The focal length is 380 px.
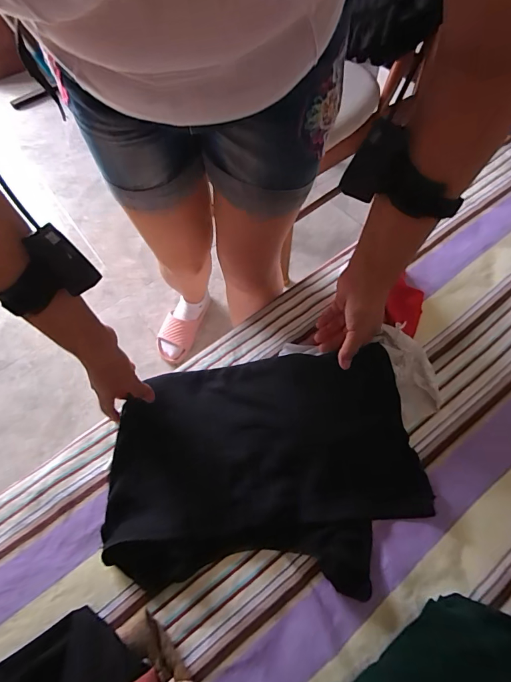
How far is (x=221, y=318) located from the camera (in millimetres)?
1136

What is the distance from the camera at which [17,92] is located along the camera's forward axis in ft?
5.251

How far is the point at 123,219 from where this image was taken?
1485 mm

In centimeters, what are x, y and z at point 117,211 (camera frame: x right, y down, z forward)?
(-54.9, -51.2, 148.9)

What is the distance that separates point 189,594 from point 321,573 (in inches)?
6.19

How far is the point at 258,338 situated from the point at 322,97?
1.121 ft

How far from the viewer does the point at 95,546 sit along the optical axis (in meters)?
0.471

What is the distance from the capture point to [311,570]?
0.449 m

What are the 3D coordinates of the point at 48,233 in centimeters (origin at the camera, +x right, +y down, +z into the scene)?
(-19.7, -10.3, 35.7)

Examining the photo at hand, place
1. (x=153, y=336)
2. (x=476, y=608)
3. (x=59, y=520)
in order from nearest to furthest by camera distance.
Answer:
(x=476, y=608) < (x=59, y=520) < (x=153, y=336)

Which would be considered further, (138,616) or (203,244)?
(203,244)

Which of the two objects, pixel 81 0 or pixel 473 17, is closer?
pixel 81 0

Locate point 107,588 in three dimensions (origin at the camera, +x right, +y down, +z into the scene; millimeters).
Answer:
(-177, 296, 450)

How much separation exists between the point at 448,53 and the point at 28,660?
68.3 centimetres

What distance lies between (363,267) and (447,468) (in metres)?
0.298

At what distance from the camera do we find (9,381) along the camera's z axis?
106.0 cm

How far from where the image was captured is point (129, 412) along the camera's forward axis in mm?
554

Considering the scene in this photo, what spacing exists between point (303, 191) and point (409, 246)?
0.212m

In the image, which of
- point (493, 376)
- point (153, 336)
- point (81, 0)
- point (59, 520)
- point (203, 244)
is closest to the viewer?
point (81, 0)

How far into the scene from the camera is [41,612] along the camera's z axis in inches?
17.27

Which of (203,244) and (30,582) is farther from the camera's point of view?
(203,244)

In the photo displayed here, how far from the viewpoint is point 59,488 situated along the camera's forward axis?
51.1cm

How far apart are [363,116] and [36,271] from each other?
32.33 inches
